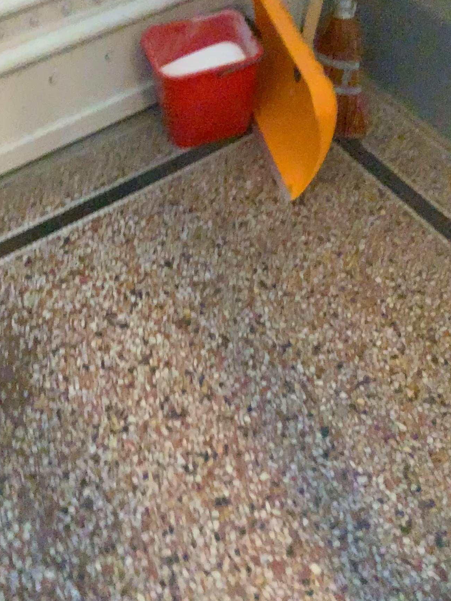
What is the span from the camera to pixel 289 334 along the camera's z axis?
52.2 inches

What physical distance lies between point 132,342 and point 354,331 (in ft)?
1.75

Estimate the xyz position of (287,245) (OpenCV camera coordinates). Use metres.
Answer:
(0.16, -0.15, 1.47)

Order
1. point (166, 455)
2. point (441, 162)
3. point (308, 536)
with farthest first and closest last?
point (441, 162) → point (166, 455) → point (308, 536)

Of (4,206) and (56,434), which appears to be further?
(4,206)

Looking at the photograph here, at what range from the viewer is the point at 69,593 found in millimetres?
1041

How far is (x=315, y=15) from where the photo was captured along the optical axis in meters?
1.39

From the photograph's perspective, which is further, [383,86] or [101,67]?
[383,86]

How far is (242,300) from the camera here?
4.53 feet

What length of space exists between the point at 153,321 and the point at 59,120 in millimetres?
683

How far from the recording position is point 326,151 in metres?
1.65

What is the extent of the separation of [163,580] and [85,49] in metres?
1.30

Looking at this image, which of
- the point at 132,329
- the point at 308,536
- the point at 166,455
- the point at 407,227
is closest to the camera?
the point at 308,536

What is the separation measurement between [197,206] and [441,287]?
68 cm

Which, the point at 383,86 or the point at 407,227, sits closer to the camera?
the point at 407,227

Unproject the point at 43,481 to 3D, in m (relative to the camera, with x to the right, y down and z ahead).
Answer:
(-0.38, 0.38, 1.15)

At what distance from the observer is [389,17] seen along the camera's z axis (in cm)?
161

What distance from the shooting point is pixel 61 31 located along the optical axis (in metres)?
1.40

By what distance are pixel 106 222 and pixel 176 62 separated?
53cm

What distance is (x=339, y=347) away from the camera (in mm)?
1307

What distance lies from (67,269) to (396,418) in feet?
2.90

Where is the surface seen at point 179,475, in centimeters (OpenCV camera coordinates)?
(-10, 36, 115)

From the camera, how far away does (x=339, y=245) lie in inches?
57.8
